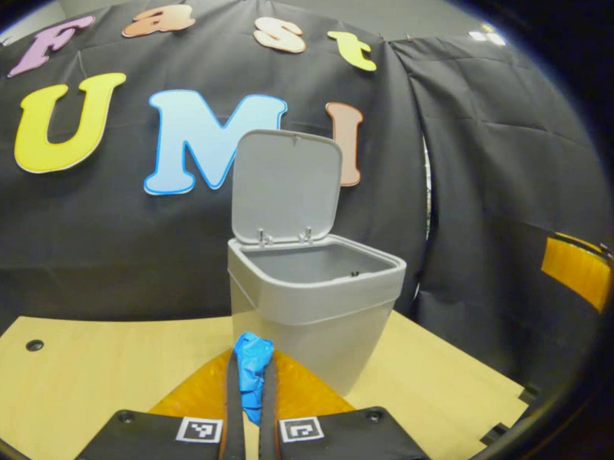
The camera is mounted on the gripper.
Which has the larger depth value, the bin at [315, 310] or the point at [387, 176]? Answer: the point at [387, 176]
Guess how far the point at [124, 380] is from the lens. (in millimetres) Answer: 297 millimetres
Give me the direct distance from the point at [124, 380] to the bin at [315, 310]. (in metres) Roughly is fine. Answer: 0.43 metres
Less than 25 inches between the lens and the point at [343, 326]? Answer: yes
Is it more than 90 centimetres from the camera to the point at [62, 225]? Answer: no
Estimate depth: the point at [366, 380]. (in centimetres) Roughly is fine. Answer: 43 centimetres
